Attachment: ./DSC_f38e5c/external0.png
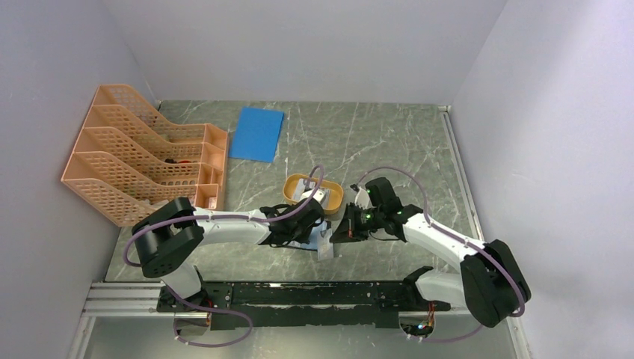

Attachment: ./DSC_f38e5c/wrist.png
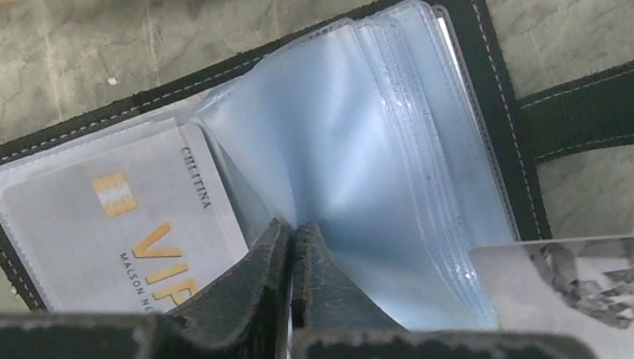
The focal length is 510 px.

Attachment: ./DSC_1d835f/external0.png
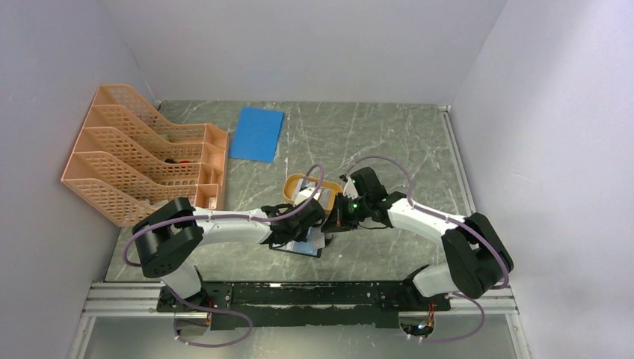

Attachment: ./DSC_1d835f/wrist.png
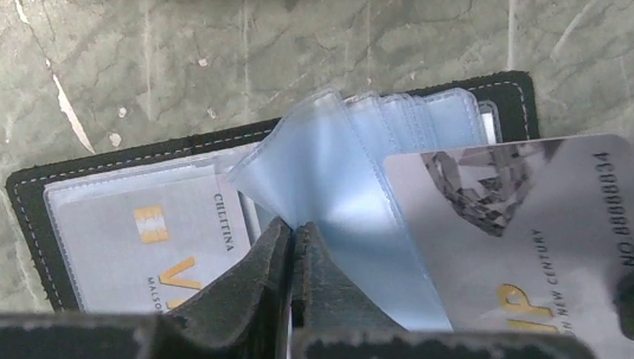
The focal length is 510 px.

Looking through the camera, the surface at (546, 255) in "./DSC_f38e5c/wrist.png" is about 0.094 m away.
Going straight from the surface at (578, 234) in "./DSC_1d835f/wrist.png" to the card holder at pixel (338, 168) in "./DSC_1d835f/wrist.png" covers 0.068 m.
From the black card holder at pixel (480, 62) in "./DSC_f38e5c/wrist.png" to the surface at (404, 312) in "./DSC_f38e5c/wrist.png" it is 0.074 m.
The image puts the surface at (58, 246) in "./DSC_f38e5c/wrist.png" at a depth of 0.141 m.
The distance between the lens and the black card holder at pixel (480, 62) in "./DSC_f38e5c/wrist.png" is 0.144 m.
